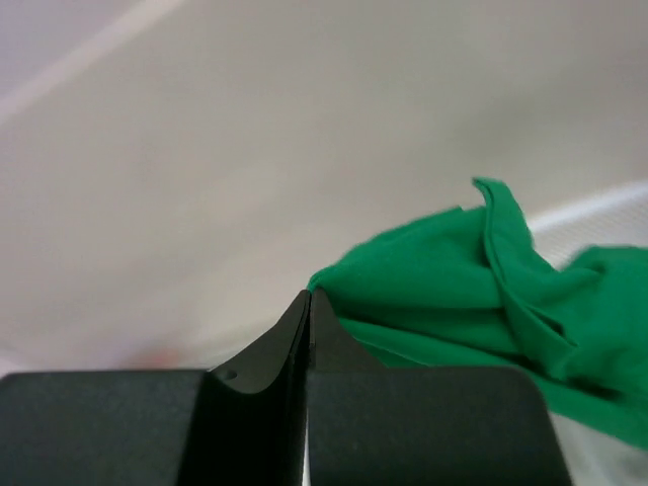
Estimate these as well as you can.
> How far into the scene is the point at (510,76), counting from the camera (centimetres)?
40.9 cm.
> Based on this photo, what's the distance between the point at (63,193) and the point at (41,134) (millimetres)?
82 mm.
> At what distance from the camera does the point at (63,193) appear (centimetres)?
47.3 cm.
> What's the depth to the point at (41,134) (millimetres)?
413 mm.
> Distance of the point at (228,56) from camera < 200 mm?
No.
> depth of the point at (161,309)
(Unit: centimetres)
66.8 cm.
